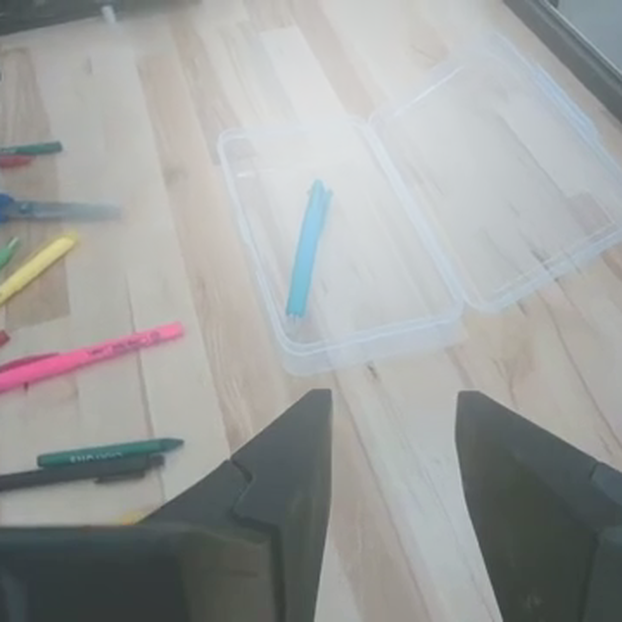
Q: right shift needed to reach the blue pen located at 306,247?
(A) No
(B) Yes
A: A
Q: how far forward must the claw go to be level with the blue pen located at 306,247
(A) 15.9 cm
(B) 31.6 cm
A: B
